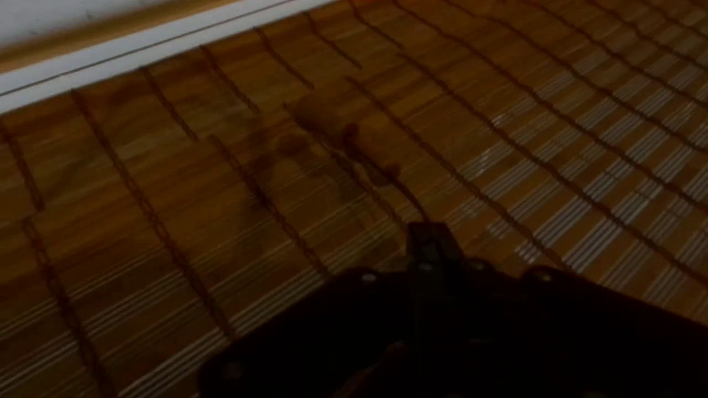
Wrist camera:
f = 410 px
In the actual world, the surface at <149, 34> is how far from the surface at <128, 80> in metres? Format: JSON
Answer:
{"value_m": 0.053}
Please report the distance between the lens and the surface at <172, 74>. Use metres. Format: JSON
Answer:
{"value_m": 0.440}
how far away is the surface at <172, 74> from the surface at <114, 41>
Use metres. Format: JSON
Answer:
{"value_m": 0.059}
What is the depth value of the surface at <114, 41> in metres? Format: JSON
Answer:
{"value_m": 0.403}
What is the depth value of the surface at <128, 80> in metres? Format: JSON
Answer:
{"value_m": 0.426}
Estimate the camera's range to the surface at <131, 52>. Use metres. Format: JSON
Answer:
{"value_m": 0.418}
